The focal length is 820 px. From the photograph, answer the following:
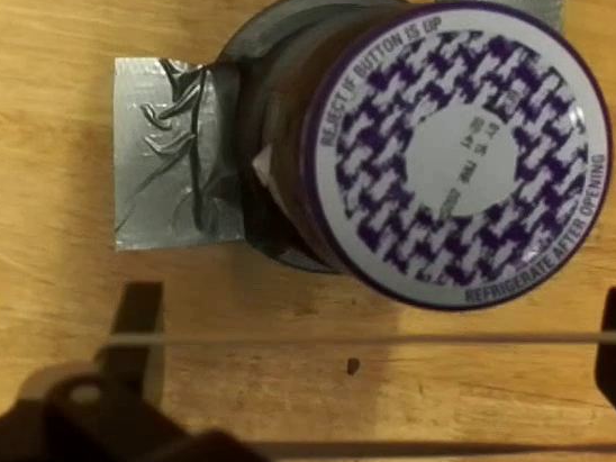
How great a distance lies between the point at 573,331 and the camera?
1.096 feet

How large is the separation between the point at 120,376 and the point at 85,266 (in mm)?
188

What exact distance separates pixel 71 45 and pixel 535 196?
0.181 metres

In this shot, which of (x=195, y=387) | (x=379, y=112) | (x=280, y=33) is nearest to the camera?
(x=379, y=112)

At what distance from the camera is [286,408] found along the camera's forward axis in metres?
0.322

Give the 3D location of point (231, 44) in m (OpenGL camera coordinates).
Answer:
(-0.028, 0.067, -0.293)

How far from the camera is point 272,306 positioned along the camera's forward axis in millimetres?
314

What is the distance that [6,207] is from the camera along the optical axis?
291 millimetres

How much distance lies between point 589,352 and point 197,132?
17.6cm

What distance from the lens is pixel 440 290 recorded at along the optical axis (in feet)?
0.568

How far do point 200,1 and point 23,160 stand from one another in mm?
86

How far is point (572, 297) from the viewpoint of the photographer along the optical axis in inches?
13.05

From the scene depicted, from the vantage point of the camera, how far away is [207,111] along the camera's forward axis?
294mm

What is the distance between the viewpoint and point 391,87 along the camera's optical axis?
167mm

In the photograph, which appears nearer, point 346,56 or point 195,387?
point 346,56

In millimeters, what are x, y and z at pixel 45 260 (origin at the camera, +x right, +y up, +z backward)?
(-97, -11, -297)

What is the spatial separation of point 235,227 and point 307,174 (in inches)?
5.56

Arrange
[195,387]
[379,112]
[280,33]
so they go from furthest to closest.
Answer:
1. [195,387]
2. [280,33]
3. [379,112]

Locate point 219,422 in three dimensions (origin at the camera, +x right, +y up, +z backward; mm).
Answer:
(-34, -73, -319)

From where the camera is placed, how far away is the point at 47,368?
303mm

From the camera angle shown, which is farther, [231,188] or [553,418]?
[553,418]

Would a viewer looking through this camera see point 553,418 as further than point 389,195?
Yes
